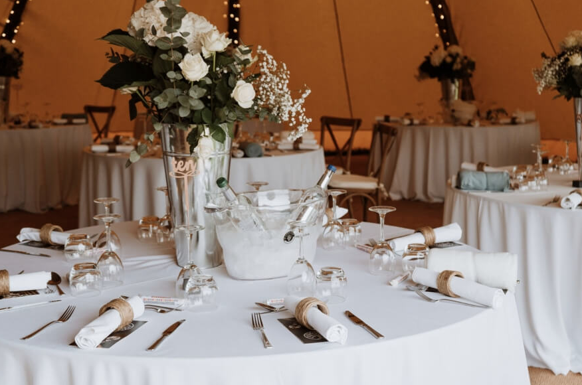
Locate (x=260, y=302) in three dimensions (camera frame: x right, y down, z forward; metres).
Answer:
(-0.08, 0.30, 1.82)

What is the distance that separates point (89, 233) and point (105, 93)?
814 cm

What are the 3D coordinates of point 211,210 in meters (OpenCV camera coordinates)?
(-0.25, 0.05, 2.12)

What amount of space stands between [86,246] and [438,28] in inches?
338

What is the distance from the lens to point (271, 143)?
5756 millimetres

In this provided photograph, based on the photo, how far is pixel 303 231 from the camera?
181 centimetres

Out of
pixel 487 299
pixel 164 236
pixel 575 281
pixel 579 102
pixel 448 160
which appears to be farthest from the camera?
pixel 448 160

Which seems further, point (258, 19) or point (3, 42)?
point (258, 19)

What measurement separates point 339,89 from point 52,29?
434cm

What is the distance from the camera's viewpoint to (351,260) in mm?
2213

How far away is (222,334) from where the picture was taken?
5.23 feet

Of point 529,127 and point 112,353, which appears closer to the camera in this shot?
point 112,353

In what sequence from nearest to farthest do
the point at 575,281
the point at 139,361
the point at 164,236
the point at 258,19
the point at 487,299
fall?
the point at 139,361 → the point at 487,299 → the point at 164,236 → the point at 575,281 → the point at 258,19

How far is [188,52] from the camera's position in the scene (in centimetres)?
194

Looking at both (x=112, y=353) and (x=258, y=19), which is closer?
(x=112, y=353)

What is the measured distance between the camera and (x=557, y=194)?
3402 millimetres

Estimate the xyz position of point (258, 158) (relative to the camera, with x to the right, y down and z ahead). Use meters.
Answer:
(-0.24, -0.25, 5.10)

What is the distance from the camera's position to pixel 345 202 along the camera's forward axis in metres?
6.03

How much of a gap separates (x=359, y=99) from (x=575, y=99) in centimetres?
707

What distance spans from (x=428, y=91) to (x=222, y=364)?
379 inches

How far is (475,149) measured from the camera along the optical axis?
24.1ft

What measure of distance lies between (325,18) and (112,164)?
5726 millimetres

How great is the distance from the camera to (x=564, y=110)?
9.13 meters
